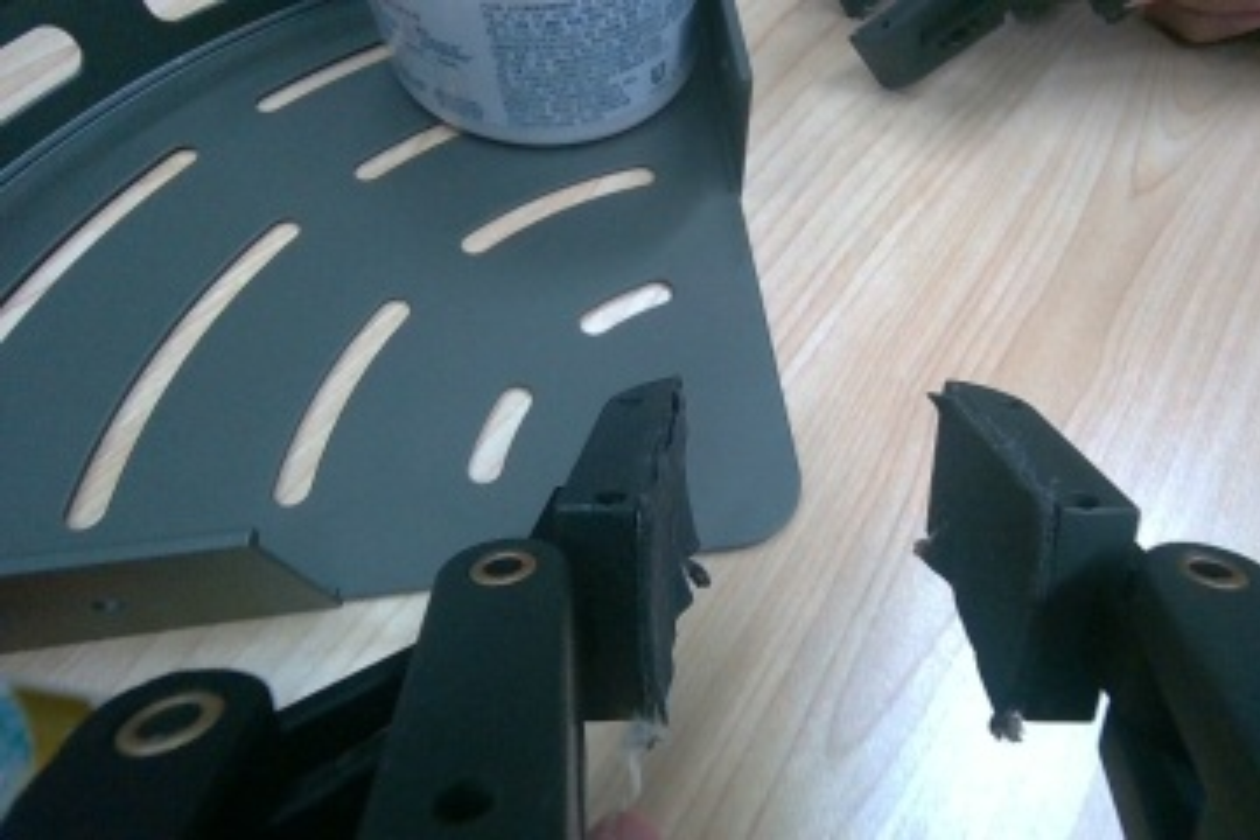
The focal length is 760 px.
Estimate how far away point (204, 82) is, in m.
0.215
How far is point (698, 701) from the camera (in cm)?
15.3
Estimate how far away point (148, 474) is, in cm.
16.4
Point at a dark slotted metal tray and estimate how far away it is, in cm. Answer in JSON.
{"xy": [197, 551], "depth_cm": 12.1}
